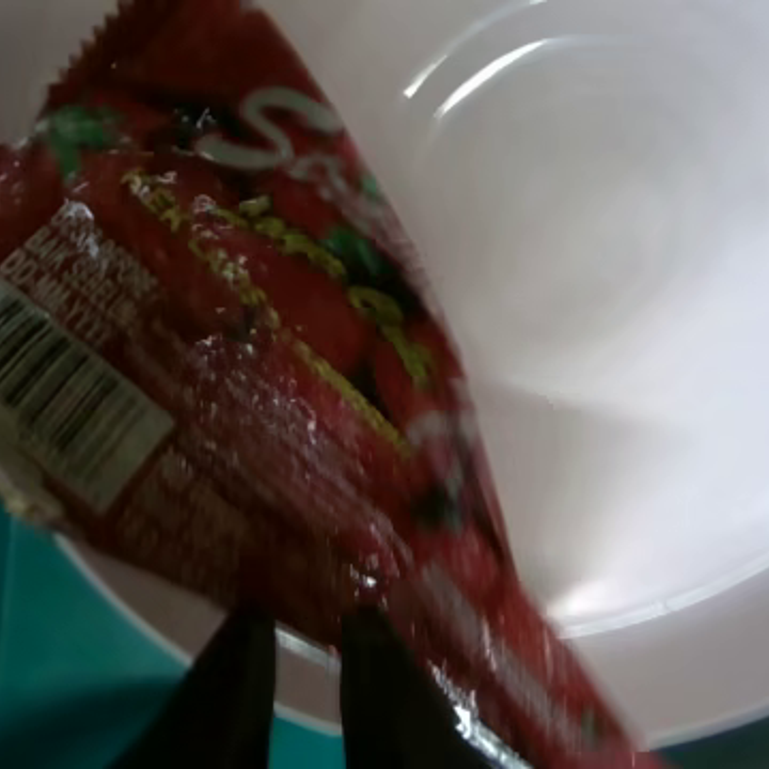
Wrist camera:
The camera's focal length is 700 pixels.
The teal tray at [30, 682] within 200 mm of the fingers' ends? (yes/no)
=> Yes.
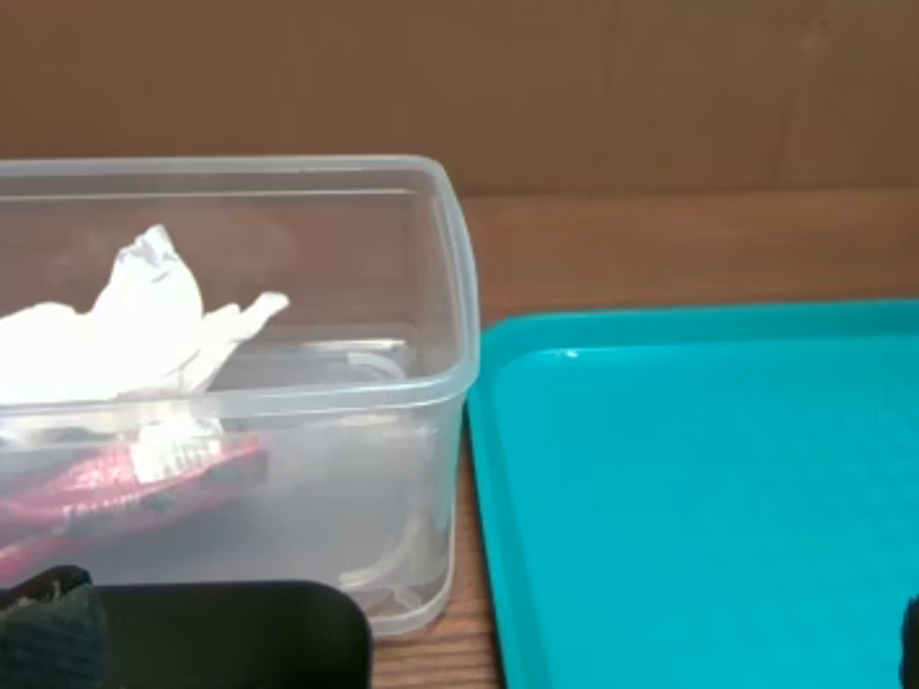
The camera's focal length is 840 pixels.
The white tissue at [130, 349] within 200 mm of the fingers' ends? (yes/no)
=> No.
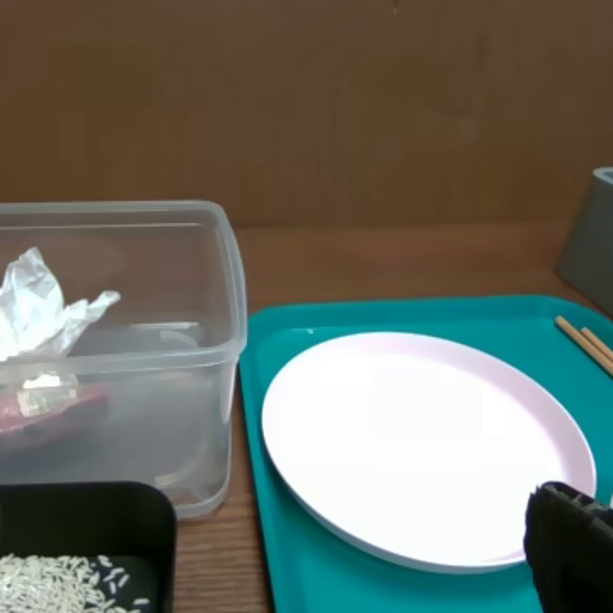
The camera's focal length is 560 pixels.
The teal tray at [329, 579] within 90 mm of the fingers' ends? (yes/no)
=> No.
